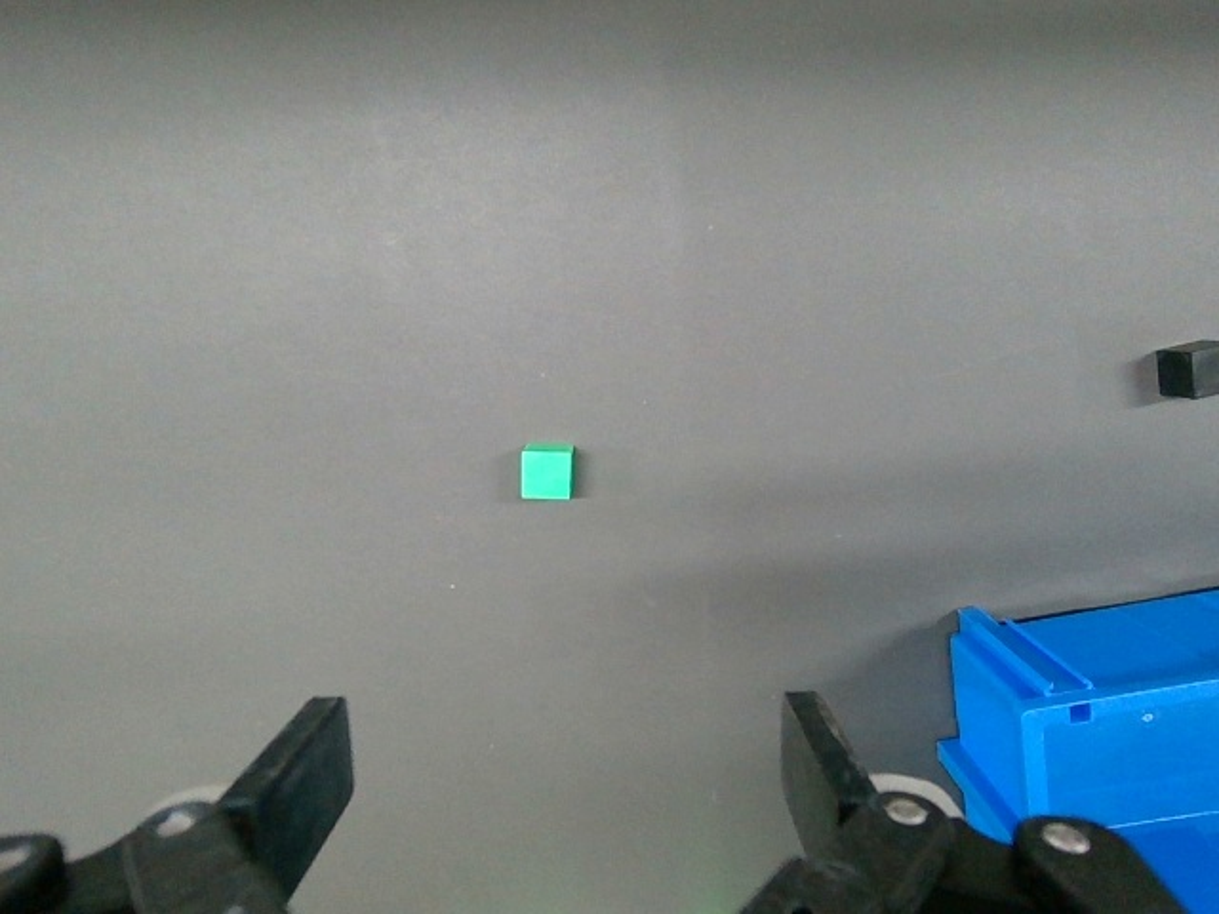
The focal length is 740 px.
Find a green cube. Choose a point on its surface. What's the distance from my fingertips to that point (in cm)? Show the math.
Where the fingertips would meet: at (569, 744), depth ≈ 16.4 cm
Green cube: at (547, 471), depth ≈ 55.2 cm
Forward = object depth - fingertip depth = 55.2 - 16.4 = 38.8 cm
Right of the fingertips ≈ -4.0 cm
Down from the fingertips ≈ -5.8 cm
Distance = √(forward² + right² + down²) = √(38.8² + (-4.0)² + (-5.8)²) = 39.4 cm
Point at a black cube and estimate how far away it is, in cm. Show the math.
Location: (1185, 368)
Edge pixels: (1186, 343), (1186, 398)
Size in the image = 398 - 343 = 55 px
Actual size ≈ 4.1 cm
Depth = focal length × actual size / size in the image = 740 × 4.1 / 55 = 55.2 cm
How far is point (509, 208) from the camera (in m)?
0.535
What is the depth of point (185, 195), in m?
0.533
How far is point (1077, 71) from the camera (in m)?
0.517
